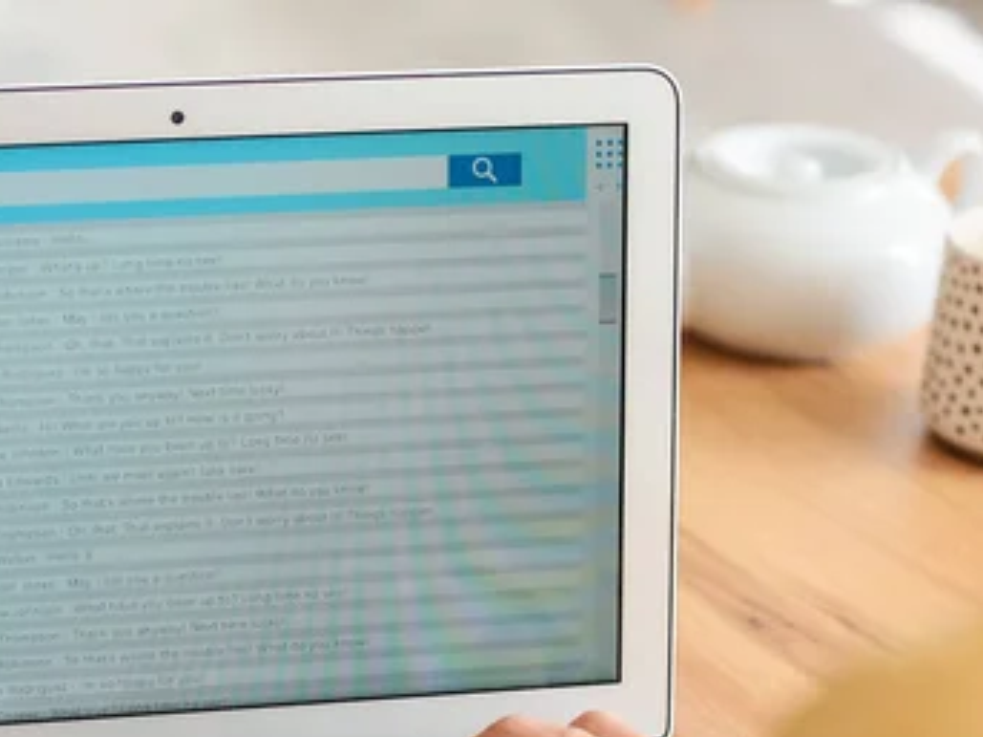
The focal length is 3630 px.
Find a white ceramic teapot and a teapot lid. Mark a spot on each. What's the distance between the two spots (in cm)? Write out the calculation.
White ceramic teapot: pixel (818, 236), depth ≈ 154.7 cm
Teapot lid: pixel (795, 159), depth ≈ 159.3 cm
Difference in the image plane ≈ 3.8 cm
Depth difference = 159.3 - 154.7 = 4.6 cm
Distance = √(difference in the image plane² + depth difference²) = √(3.8² + 4.6²) = 6.0 cm
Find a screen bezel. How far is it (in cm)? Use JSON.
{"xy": [147, 732], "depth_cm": 124.4}
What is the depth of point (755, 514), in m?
1.473
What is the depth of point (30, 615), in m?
1.232
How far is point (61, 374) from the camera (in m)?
1.221
